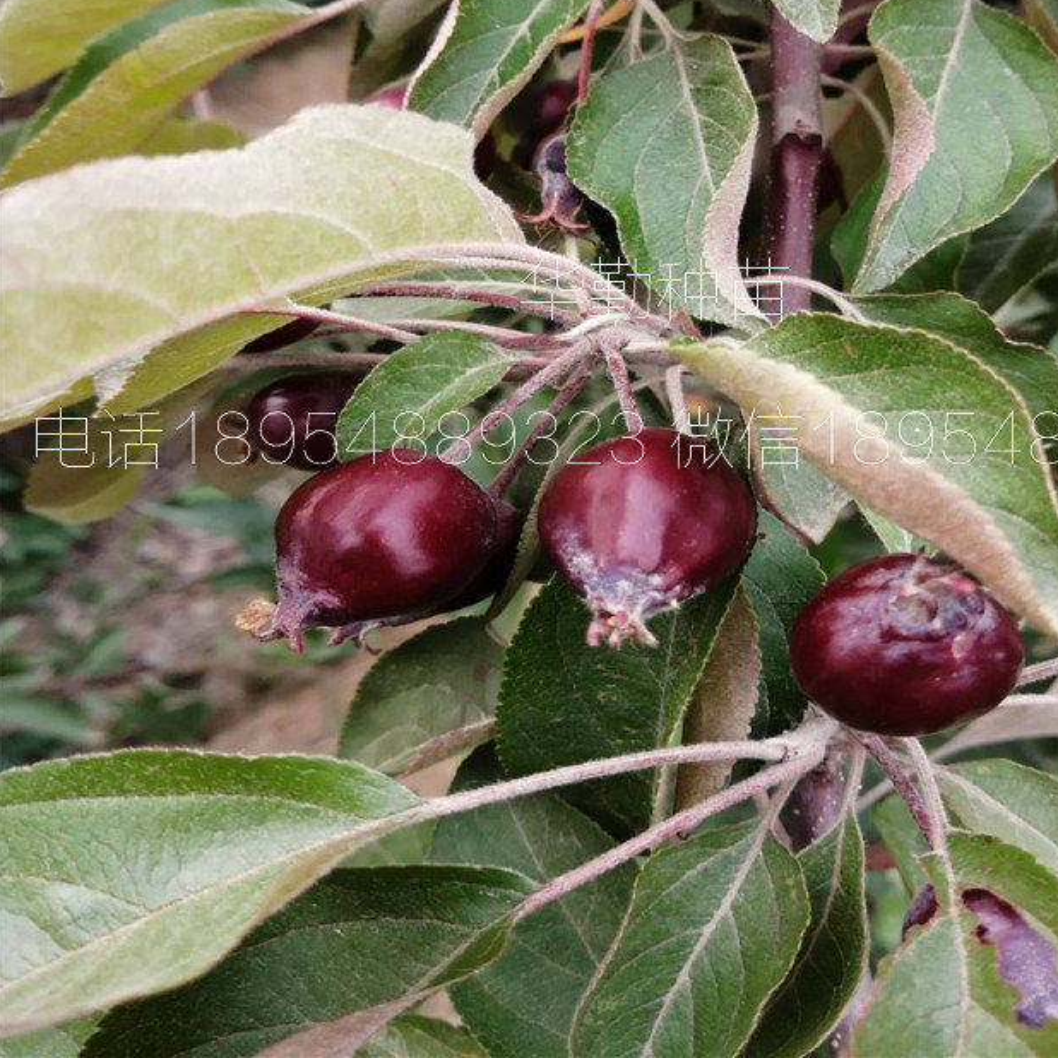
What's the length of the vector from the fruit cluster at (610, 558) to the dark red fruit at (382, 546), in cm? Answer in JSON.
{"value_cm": 3.3}
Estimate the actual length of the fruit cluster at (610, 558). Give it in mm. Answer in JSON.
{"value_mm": 106}
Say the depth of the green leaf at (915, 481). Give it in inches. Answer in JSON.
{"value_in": 9.0}
